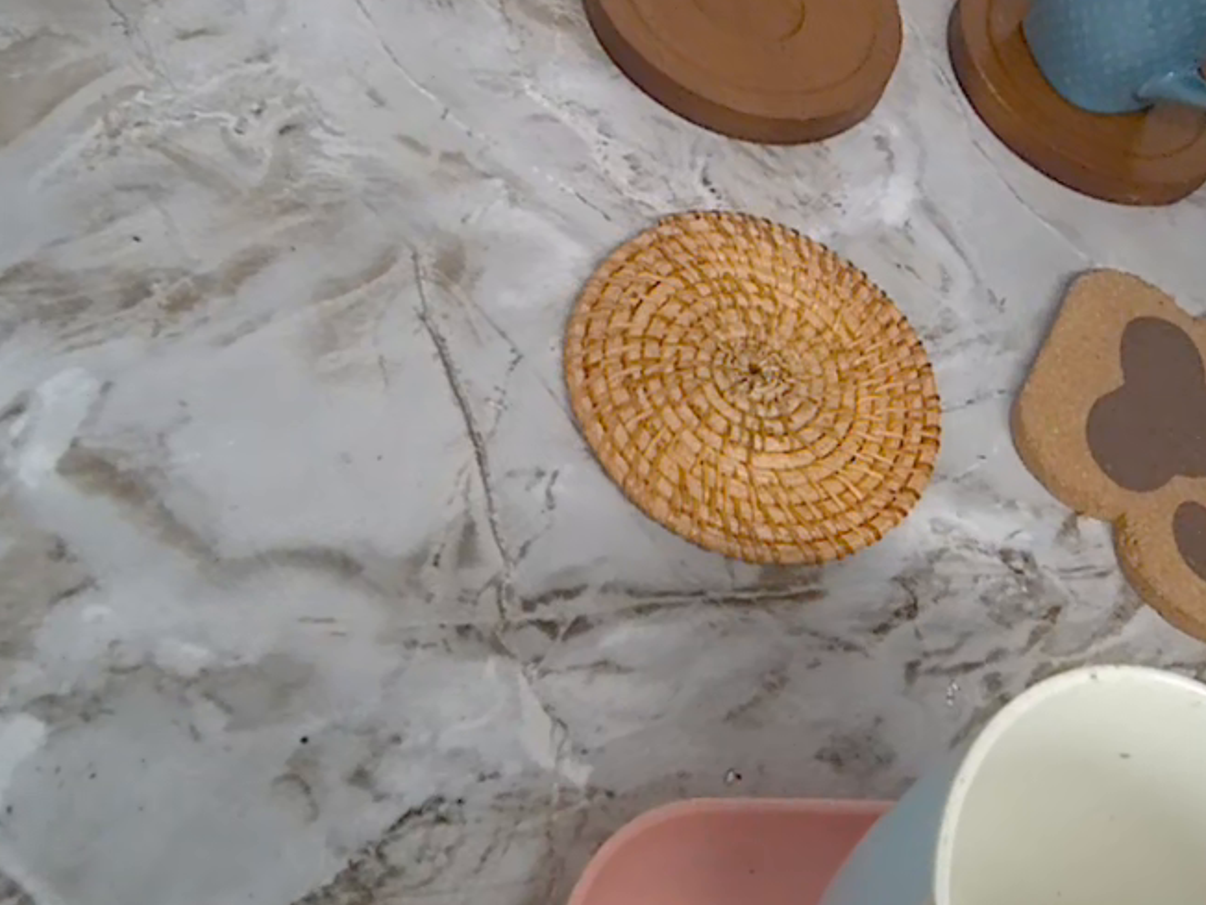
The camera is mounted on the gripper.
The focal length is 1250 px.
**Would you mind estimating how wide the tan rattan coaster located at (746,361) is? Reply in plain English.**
Approximately 10.5 cm.

